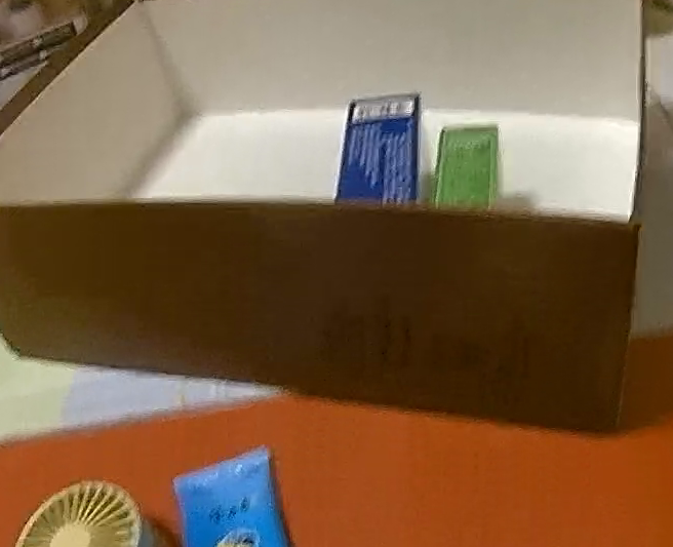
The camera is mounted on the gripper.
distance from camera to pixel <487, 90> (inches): 19
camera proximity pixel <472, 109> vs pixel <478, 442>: pixel <478, 442>
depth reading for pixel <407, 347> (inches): 12
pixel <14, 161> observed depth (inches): 17
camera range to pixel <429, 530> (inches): 12
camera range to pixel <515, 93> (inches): 19
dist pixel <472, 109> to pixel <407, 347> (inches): 10
